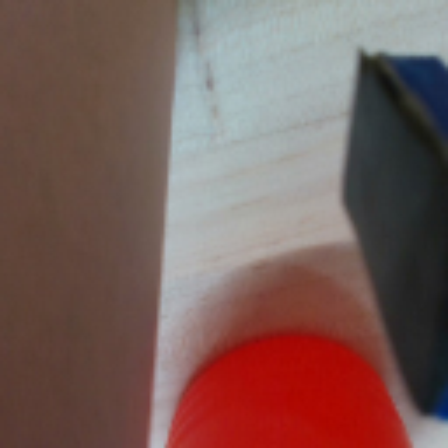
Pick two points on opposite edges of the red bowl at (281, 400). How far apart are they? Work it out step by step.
Real size ~ 7.0 cm
Edge pixels: (187, 390), (386, 390)
Apparent size = 386 - 187 = 199 px
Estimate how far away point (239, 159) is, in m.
0.12
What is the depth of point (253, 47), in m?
0.11
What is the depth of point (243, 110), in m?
0.11
